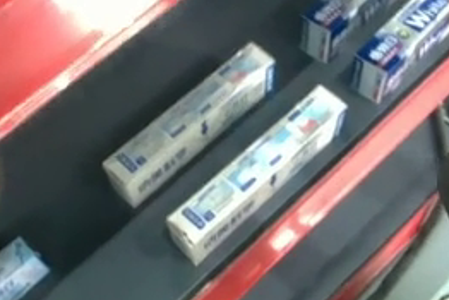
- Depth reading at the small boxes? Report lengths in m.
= 0.563
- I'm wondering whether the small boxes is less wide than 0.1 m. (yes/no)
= yes
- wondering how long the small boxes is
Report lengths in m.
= 0.234
